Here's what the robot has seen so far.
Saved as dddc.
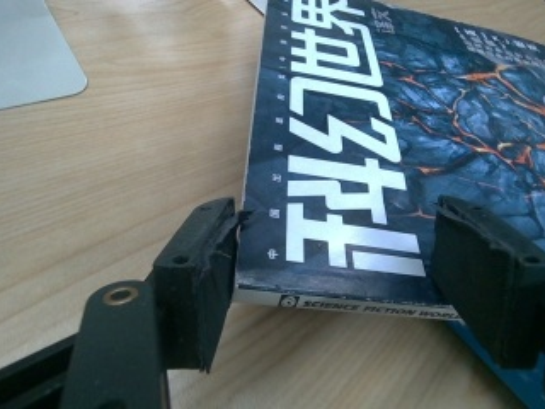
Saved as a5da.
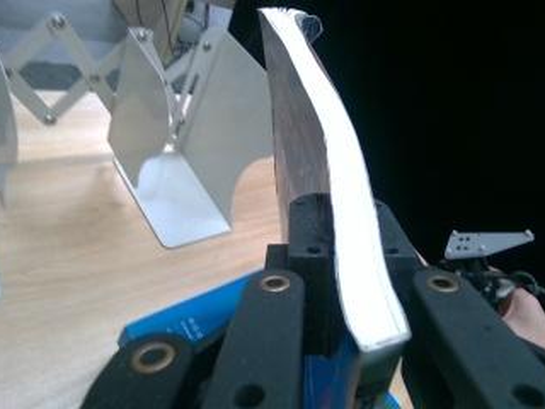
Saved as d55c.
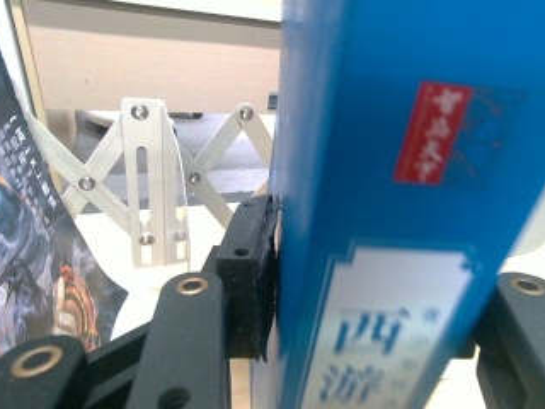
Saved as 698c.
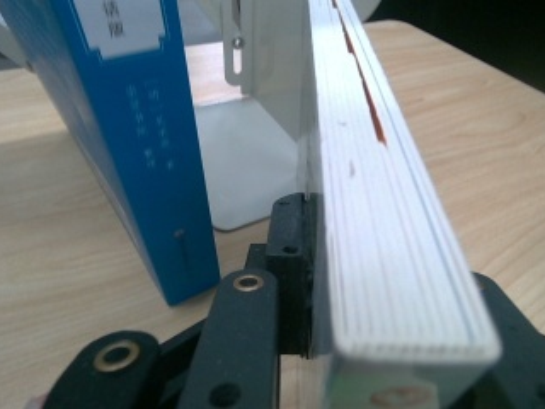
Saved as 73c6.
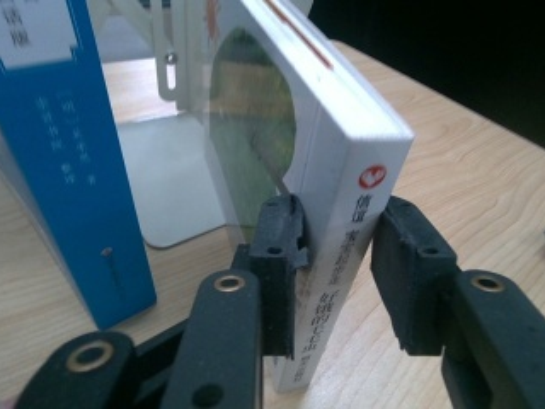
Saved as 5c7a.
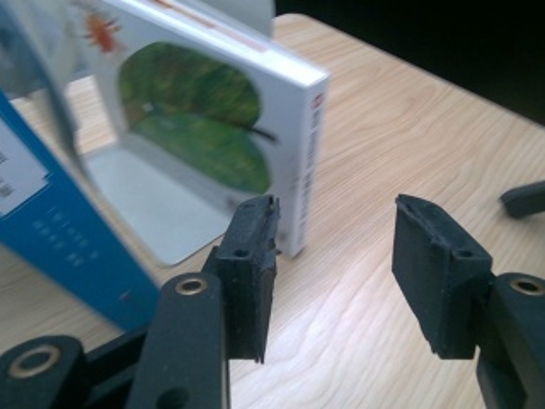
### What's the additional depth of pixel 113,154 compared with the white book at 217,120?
About 10.2 cm

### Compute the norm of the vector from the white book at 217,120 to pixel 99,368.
About 16.2 cm

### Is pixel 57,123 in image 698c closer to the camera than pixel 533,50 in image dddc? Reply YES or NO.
NO

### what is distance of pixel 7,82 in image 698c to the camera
About 31.7 cm

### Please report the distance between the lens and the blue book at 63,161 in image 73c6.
About 11.2 cm

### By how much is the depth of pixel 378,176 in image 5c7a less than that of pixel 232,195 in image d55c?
129.2 cm

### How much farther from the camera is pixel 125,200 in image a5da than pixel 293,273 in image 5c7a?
15.8 cm

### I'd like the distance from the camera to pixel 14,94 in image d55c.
About 19.9 cm

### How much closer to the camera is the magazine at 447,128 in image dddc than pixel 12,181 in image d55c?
4.4 cm

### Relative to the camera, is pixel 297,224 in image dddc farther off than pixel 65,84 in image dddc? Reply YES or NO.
NO

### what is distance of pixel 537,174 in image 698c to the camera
About 26.6 cm

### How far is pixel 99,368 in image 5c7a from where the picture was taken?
About 6.3 cm

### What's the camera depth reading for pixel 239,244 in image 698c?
About 20.8 cm

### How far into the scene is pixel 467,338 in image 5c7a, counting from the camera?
About 7.3 cm

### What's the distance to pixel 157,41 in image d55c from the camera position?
About 126.5 cm

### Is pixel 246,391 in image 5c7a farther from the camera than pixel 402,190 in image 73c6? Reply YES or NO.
NO

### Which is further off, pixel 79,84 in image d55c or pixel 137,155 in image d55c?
Pixel 79,84 in image d55c

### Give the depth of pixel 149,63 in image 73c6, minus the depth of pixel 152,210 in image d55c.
11.9 cm

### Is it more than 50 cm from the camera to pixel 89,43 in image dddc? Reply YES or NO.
NO

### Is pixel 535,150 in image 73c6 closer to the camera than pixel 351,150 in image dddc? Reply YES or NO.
NO

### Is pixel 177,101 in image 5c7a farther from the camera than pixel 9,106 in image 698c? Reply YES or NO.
NO

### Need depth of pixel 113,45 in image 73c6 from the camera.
About 41.4 cm

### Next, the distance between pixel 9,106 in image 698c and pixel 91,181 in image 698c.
About 11.9 cm

